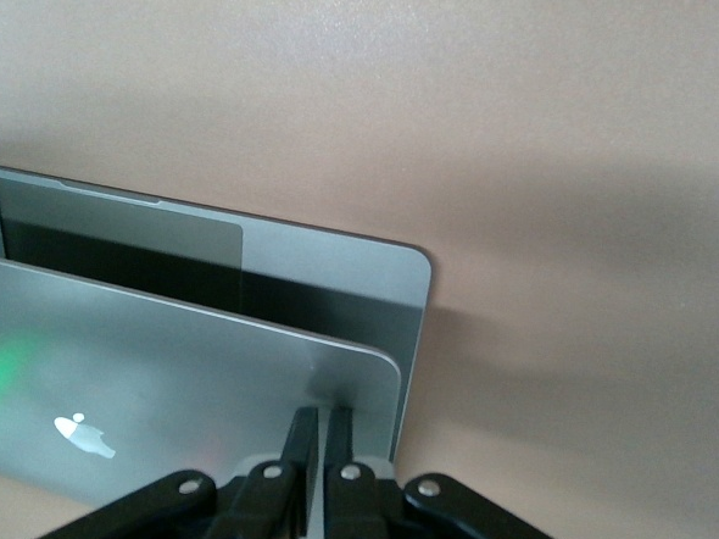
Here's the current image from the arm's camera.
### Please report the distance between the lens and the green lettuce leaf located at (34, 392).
I don't see any green lettuce leaf in this image.

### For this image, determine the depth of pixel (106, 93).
About 21 cm from the camera.

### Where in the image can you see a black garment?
I can't tell, because I don't see any black garment.

